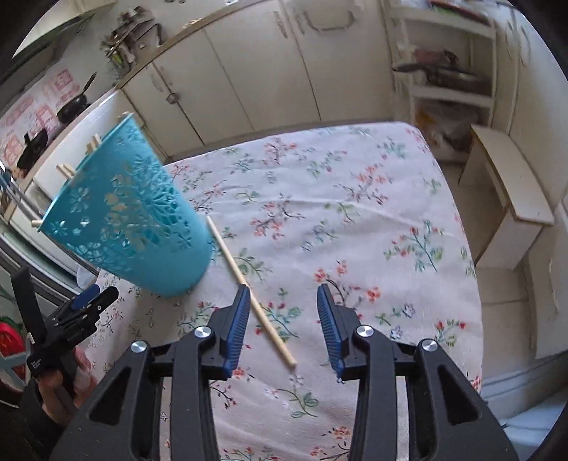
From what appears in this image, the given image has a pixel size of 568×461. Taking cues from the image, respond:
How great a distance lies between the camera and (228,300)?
0.185 meters

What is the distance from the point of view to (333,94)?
802 millimetres

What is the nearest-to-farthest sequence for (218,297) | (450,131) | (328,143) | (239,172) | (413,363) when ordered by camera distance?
(413,363) → (218,297) → (328,143) → (239,172) → (450,131)

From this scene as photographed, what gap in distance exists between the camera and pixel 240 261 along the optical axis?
204mm

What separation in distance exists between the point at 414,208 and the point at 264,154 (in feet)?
0.677

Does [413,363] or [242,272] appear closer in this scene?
[413,363]

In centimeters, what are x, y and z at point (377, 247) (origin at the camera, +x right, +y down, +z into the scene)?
(7.6, 0.8, 16.6)

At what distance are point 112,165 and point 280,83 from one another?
96.2 centimetres

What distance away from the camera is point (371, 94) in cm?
74.3

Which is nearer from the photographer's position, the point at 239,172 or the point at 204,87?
the point at 239,172

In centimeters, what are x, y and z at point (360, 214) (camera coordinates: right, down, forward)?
(6.8, -2.1, 18.7)

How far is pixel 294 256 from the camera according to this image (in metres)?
0.188

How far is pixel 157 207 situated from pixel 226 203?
4.52 inches

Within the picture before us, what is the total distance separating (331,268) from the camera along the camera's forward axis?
17.0cm

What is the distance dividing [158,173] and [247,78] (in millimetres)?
948

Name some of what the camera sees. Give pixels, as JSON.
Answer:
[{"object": "small white bench", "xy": [511, 184]}]

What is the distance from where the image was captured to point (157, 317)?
7.81 inches

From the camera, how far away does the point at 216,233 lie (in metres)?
0.233
